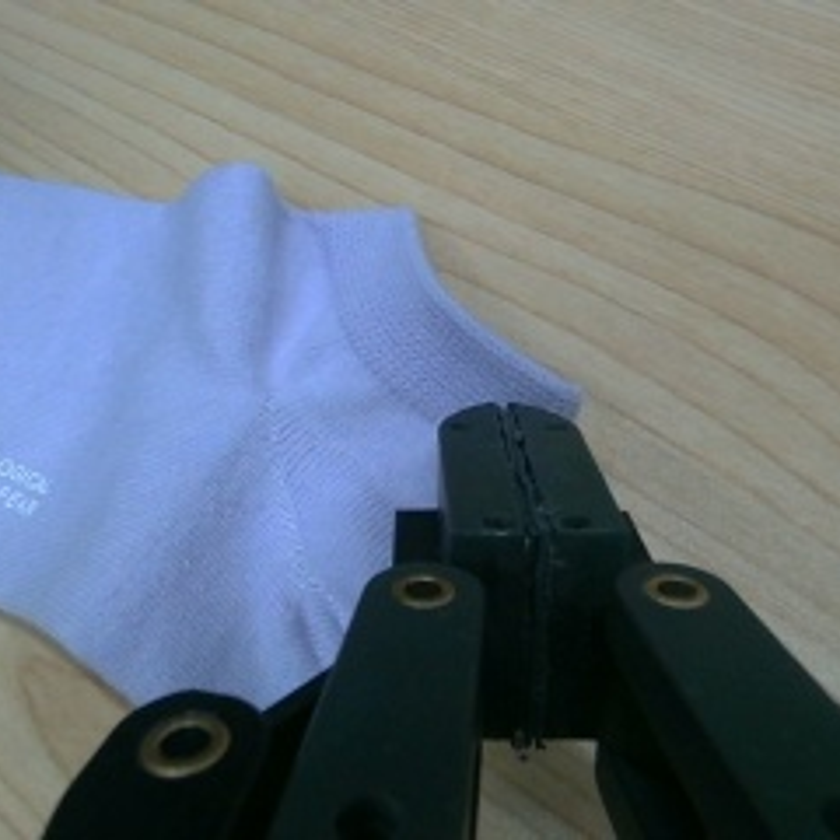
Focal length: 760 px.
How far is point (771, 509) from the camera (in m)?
0.11
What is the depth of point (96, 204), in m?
0.15
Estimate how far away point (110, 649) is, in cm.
10.6
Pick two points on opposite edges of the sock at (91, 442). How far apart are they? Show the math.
Physical size ≈ 8.7 cm
Endpoints: (7, 610), (231, 166)
Apparent size = √((231 − 7)² + (610 − 166)²) = 497 px
